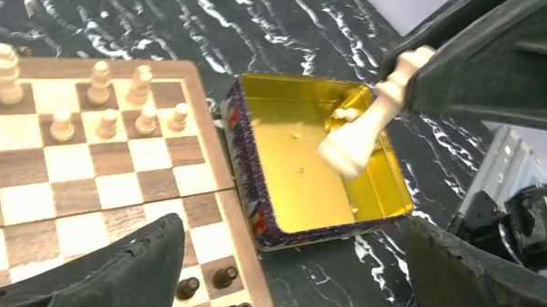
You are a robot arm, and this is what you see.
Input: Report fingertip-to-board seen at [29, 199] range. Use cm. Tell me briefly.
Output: Around 23.0 cm to the board seen at [29, 199].
